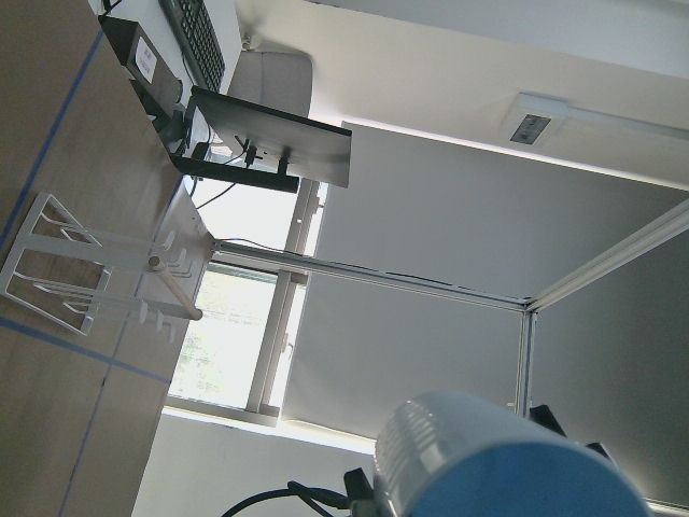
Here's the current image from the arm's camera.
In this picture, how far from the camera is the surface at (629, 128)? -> approx. 8.1 ft
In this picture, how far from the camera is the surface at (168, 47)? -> approx. 3.6 ft
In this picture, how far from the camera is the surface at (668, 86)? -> approx. 7.3 ft
